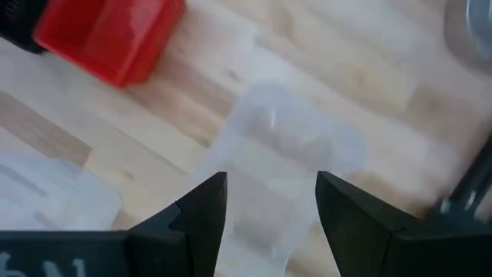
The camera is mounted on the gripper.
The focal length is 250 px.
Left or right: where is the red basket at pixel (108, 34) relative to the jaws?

left

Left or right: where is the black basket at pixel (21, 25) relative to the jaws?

left

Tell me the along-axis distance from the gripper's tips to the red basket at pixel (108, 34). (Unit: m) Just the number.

0.269

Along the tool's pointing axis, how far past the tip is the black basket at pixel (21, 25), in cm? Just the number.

23.3

